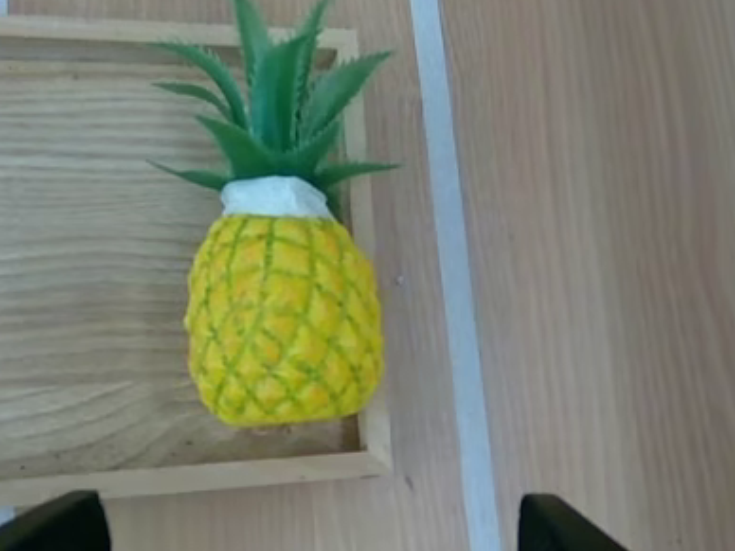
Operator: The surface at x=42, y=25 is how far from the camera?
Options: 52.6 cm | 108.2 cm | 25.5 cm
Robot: 25.5 cm
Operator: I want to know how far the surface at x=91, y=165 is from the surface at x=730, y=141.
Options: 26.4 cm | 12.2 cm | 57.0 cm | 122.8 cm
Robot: 26.4 cm
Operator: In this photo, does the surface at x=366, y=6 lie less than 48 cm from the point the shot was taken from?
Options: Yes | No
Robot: Yes
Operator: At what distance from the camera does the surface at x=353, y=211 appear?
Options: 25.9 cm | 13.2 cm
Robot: 25.9 cm
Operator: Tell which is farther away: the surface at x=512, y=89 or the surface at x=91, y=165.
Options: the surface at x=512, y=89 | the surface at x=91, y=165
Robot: the surface at x=512, y=89
